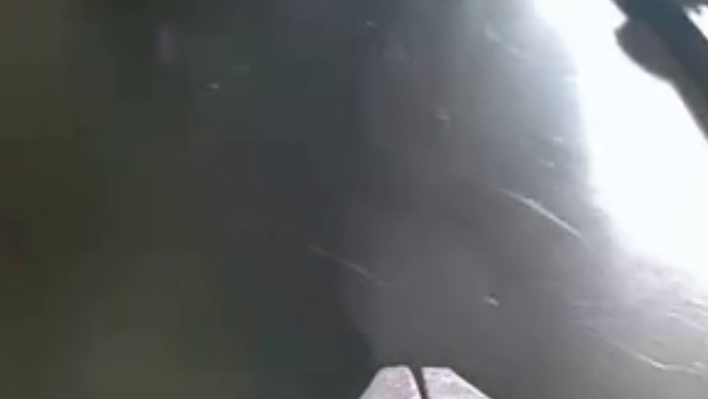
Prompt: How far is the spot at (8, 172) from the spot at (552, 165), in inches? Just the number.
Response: 9.9

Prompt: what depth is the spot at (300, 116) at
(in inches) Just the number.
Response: 15.5

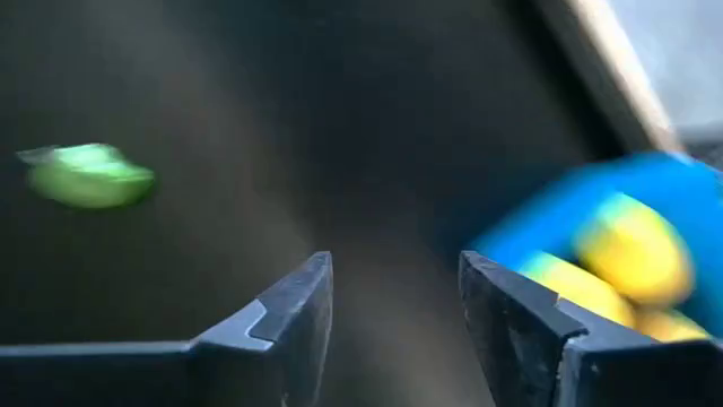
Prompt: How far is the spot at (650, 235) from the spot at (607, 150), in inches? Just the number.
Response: 2.8

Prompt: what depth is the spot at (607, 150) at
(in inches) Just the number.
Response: 9.5

